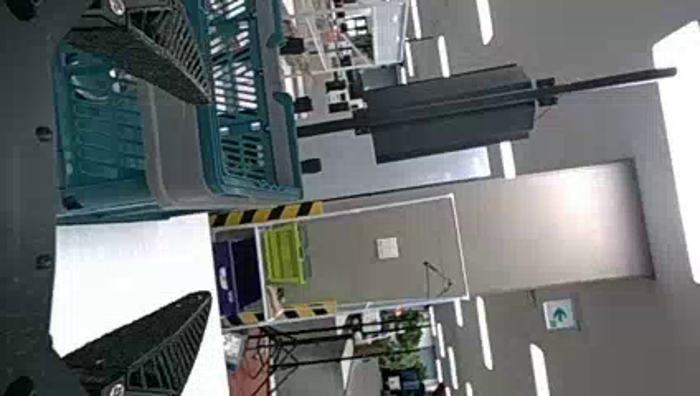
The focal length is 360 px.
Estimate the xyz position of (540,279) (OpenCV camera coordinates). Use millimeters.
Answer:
(1097, 494, 2111)

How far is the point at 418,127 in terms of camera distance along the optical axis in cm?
154.1

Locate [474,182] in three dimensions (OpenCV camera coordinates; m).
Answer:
(0.729, -0.086, 2.189)

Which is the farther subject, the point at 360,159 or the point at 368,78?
the point at 368,78

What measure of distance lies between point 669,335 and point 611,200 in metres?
0.78

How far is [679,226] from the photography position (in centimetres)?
186.1

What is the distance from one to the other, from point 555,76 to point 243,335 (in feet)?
9.94

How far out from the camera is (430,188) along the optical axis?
2.22 metres

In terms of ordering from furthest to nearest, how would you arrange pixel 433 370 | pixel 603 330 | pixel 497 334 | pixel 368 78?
pixel 368 78 → pixel 433 370 → pixel 497 334 → pixel 603 330

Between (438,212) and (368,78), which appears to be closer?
(438,212)

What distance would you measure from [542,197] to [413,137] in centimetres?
107.4

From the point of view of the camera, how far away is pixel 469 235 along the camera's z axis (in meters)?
2.17

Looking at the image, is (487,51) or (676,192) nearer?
(676,192)

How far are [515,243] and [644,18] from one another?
1454mm

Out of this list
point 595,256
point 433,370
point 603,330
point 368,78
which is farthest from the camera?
point 368,78

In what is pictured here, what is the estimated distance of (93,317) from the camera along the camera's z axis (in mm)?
462

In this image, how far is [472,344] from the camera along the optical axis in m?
4.59

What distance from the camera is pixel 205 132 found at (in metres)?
0.29

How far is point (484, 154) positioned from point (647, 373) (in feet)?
5.27

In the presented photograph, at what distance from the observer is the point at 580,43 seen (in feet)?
8.30

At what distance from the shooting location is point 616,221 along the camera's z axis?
6.873 feet

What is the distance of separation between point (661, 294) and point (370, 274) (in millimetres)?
1633

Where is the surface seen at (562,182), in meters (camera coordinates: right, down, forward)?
(1.242, -0.085, 2.141)
